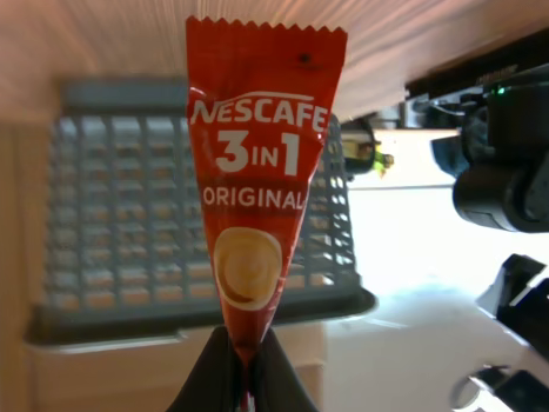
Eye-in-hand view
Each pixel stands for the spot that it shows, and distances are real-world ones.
The point at 414,381 and the point at 396,203 are 1.26 m apart.
The z-distance from the camera to the point at 433,188 is 2.71 m.
As the crow flies, the point at 433,188 to the point at 42,91 is 2.65 m.
Judging by eye, the point at 414,381 is 2.74 m from the camera.
The camera's distance to the point at 514,155 comes out to 0.36 m.
In the real scene, the point at 428,276 and the point at 514,155 are separated by 2.59 m, point to point.
